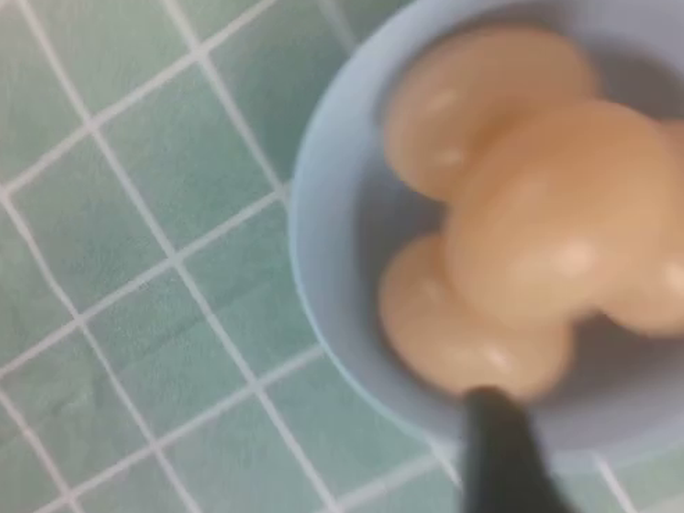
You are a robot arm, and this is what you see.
Please compute the straight-line distance between the eggs located at (565, 212) and the bowl located at (330, 227). No need to be exact.

73 millimeters

Say which is nearer to the lens: the eggs located at (565, 212) or the bowl located at (330, 227).

the eggs

Please give distance of the spot at pixel (649, 164) from the spot at pixel (602, 135). No need to be exact.

12 millimeters

Which of the spot at pixel (306, 148) and the spot at pixel (602, 135) is at the front, depth-wise?

the spot at pixel (602, 135)

Which has the larger depth value, the spot at pixel (344, 136) or the spot at pixel (649, 164)?

the spot at pixel (344, 136)

Give the depth of the spot at pixel (198, 412) relative to the camera. No need to be exact.

276 millimeters

